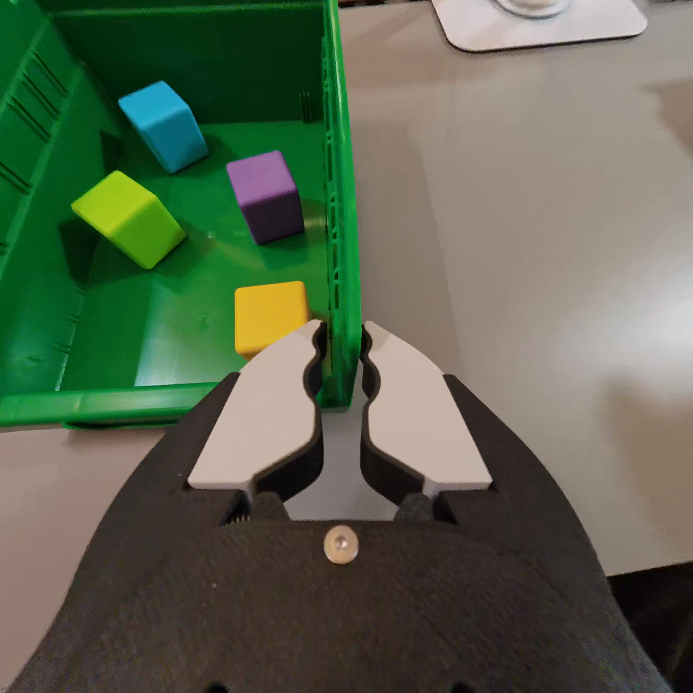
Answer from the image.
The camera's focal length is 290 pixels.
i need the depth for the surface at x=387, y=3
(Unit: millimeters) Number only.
360

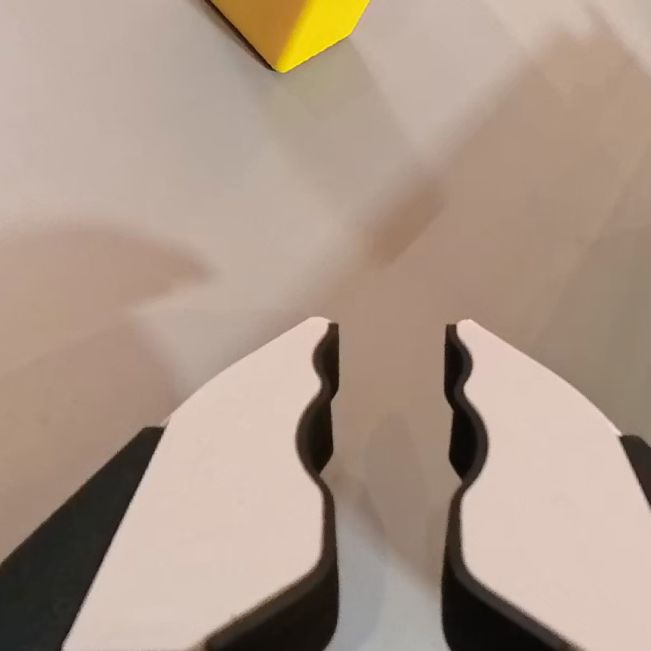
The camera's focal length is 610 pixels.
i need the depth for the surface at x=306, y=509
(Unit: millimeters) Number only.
80

